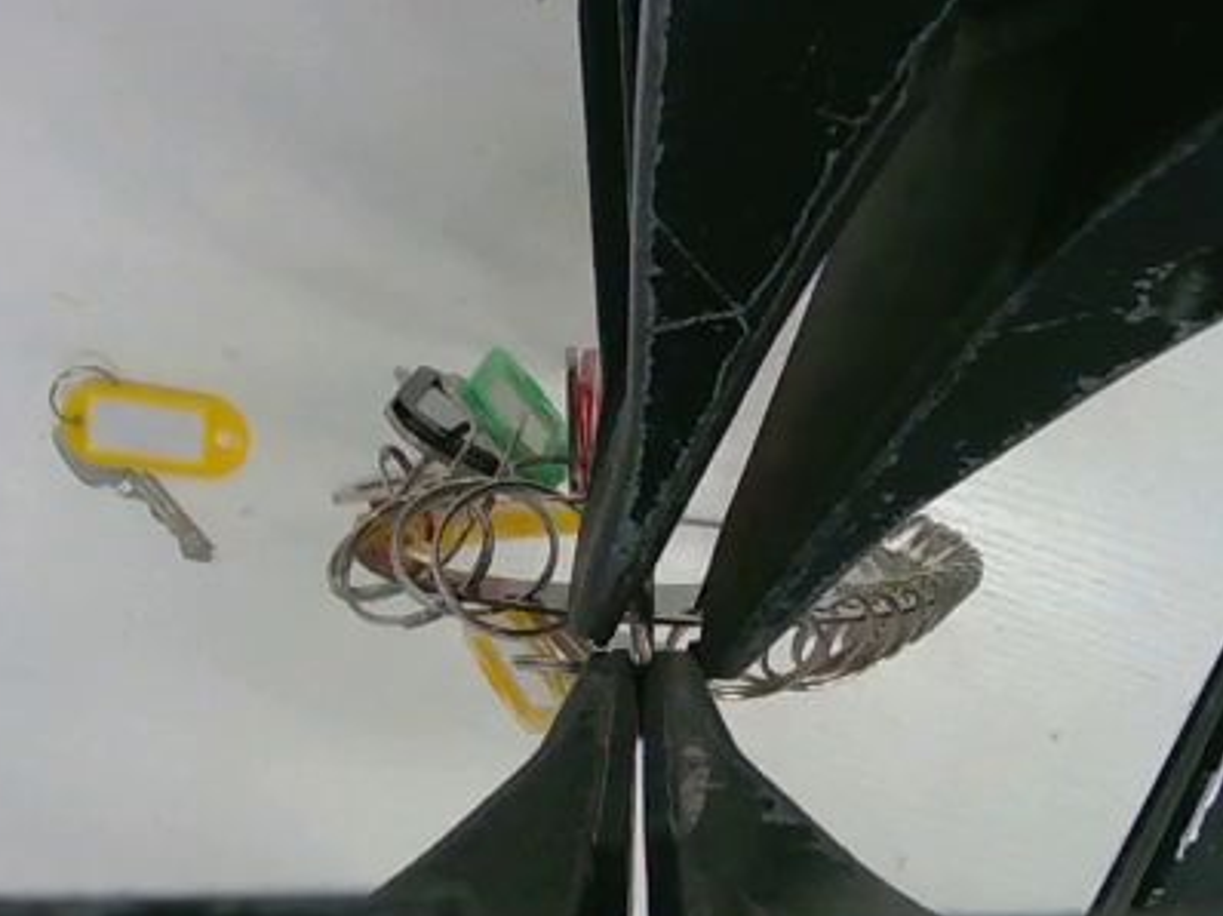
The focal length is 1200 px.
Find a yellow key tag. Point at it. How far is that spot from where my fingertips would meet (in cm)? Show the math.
Where the fingertips would meet: pixel (639, 666), depth ≈ 14.9 cm
Yellow key tag: pixel (152, 428), depth ≈ 31.6 cm
Forward = object depth − fingertip depth = 31.6 − 14.9 = 16.7 cm
Right of the fingertips ≈ -13.1 cm
Down from the fingertips ≈ -4.1 cm
Straight-line distance = √(forward² + right² + down²) = √(16.7² + (-13.1)² + (-4.1)²) = 21.6 cm
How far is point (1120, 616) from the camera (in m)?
0.328
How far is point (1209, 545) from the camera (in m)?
0.321
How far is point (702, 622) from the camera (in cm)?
14.3
